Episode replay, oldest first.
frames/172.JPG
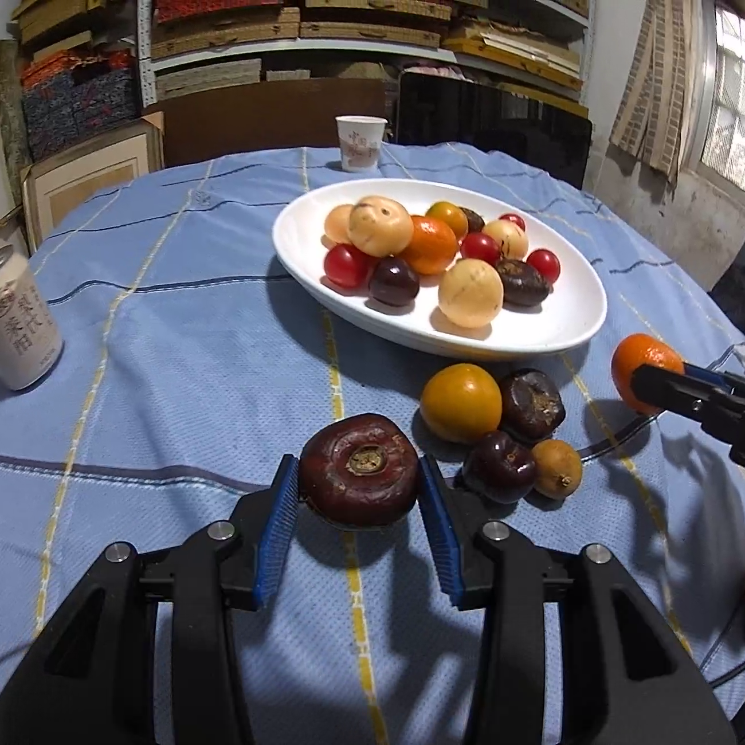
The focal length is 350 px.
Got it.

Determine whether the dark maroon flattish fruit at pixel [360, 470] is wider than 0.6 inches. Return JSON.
{"result": true}
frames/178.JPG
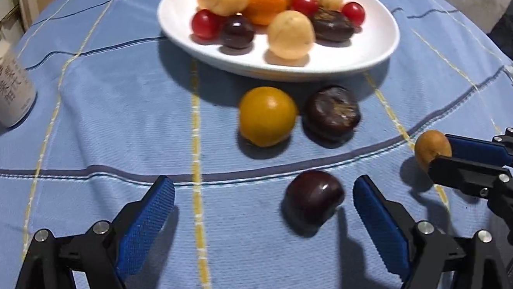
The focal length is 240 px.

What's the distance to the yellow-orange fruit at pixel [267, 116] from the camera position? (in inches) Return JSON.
{"result_in": 5.4}
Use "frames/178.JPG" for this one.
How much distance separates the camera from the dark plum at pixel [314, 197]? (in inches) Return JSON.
{"result_in": 4.5}
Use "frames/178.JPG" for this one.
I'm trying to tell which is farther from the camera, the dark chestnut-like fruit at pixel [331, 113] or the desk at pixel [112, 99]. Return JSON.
{"result": "desk"}
